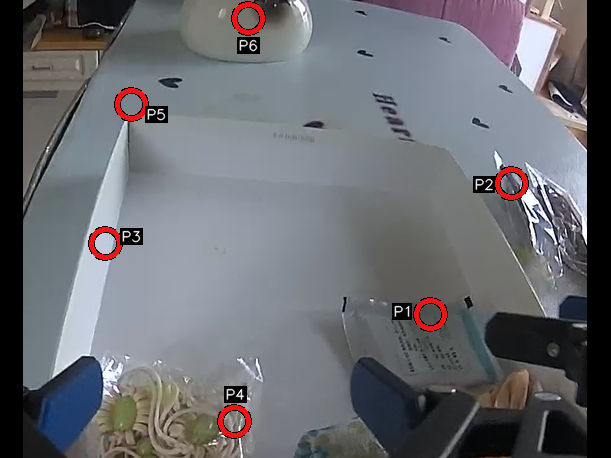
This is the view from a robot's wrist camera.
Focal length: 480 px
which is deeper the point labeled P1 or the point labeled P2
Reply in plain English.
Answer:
The point labeled P2 is the farther one.
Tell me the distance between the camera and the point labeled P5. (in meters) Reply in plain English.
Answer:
Estimated at 0.462m.
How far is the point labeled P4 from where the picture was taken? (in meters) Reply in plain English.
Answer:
It's about 0.204m away.
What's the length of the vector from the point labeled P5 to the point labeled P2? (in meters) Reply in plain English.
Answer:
About 0.386m.
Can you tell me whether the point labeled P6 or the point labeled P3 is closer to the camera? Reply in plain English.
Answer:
Should be the point labeled P3.
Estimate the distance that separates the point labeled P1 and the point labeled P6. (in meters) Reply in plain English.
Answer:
Approximately 0.424m.
